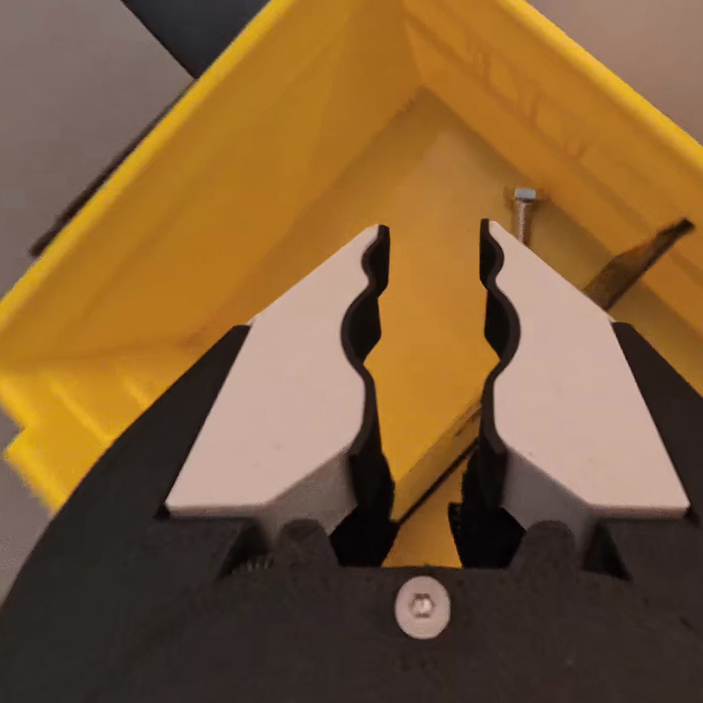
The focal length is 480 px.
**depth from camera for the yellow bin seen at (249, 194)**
21.0 centimeters or so.

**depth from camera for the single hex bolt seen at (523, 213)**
20.9 centimeters or so.

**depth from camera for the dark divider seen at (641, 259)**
15.1 centimeters or so.

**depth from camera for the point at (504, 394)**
7.8 centimeters or so.

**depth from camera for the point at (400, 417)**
24.8 centimeters or so.

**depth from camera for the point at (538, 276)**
10.0 centimeters or so.

